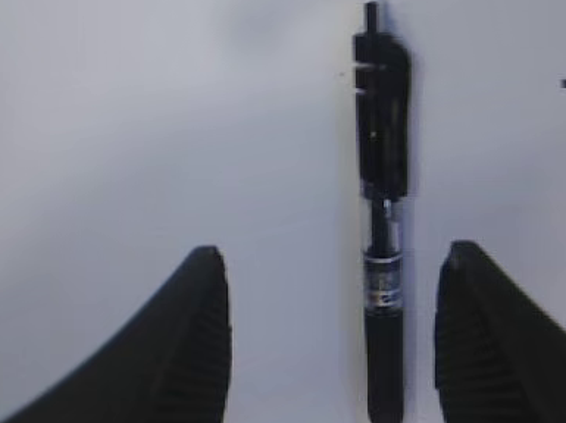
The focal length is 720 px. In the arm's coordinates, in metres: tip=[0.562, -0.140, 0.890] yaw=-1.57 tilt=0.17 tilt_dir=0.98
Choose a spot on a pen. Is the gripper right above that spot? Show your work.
Pen: at (382, 62)
Going straight down, the gripper lands at: (364, 104)
Offset right in the picture ≈ 0.004 m
Offset up in the picture ≈ 0.012 m
Picture right, in the arm's axes = (cos(yaw), sin(yaw)) = (cos(-1.57), sin(-1.57)) = (0.001, -1.000)
Picture up, in the arm's axes = (-sin(yaw), cos(yaw)) = (1.000, 0.001)
Move = offset right × picture right + offset up × picture up = 0.004 × (0.001, -1.000) + 0.012 × (1.000, 0.001) = (0.012, -0.004) m
New position = tip + move = (0.562, -0.140) + (0.012, -0.004) = (0.574, -0.144) m
Distance to move = √(0.012² + (-0.004)²) = 0.013 m
Lined up (within 0.02 m)? 0.013 < 0.02, so yes
